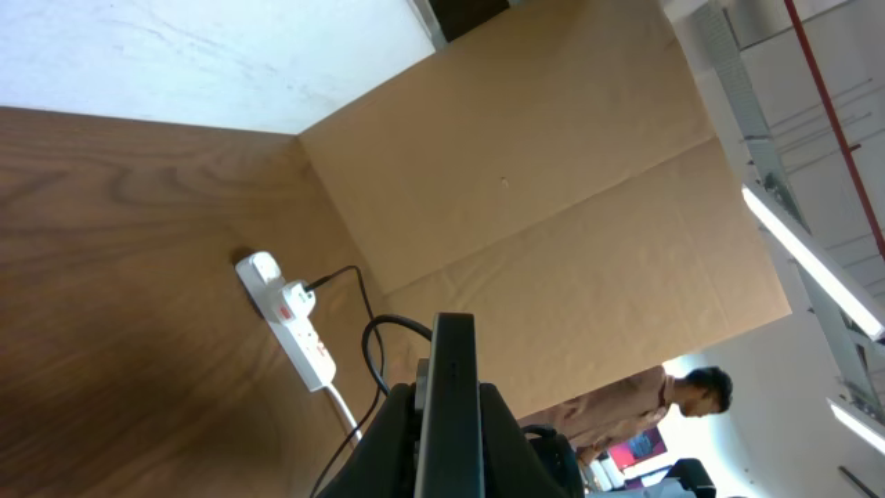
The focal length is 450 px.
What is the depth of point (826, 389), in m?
3.534
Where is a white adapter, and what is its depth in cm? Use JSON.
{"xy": [284, 303], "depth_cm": 58.1}
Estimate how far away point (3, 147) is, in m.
0.383
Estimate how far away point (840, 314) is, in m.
3.125
